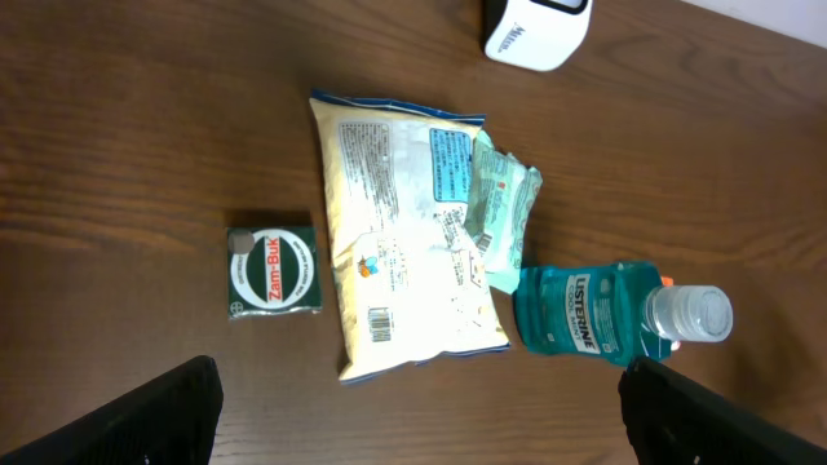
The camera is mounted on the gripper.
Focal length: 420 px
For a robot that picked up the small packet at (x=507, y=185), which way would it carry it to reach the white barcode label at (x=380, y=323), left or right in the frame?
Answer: left
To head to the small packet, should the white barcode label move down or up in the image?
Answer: up
